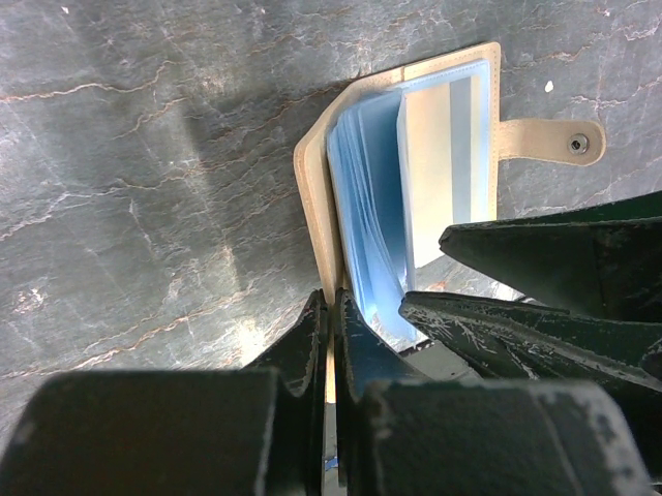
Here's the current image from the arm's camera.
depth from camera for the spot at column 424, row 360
26.6 centimetres
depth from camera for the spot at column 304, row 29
14.7 centimetres
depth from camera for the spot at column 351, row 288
13.8 centimetres
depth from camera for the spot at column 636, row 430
11.0 centimetres
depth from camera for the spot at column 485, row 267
16.7 centimetres
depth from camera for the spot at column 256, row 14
13.7 centimetres
